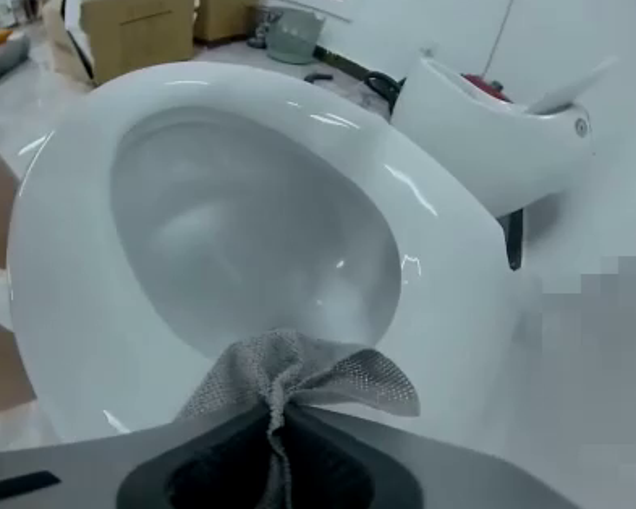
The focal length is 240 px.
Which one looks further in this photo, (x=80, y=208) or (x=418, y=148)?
(x=418, y=148)

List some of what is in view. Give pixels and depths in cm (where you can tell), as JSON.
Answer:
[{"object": "toilet seat", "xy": [54, 256], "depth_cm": 11.5}, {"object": "grey cloth", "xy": [321, 373]}]

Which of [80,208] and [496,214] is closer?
[80,208]

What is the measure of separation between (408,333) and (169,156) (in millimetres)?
324

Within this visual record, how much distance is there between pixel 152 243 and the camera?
0.282 m

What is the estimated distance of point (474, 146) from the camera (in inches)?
29.17

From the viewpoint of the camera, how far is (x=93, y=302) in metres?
0.116

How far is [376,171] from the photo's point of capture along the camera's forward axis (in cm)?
25.0

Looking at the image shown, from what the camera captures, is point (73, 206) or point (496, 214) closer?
point (73, 206)

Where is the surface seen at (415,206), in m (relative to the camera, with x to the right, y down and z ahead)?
(0.094, -0.047, 0.236)

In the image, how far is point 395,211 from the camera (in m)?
0.237

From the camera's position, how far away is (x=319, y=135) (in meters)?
0.259

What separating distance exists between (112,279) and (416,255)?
0.792 ft

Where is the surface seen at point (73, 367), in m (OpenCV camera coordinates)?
(-0.147, 0.066, 0.095)

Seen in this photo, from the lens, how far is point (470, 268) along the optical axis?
8.29 inches

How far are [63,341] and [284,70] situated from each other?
1766 millimetres

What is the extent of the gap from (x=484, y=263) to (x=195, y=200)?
341 millimetres

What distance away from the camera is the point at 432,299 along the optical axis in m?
0.199
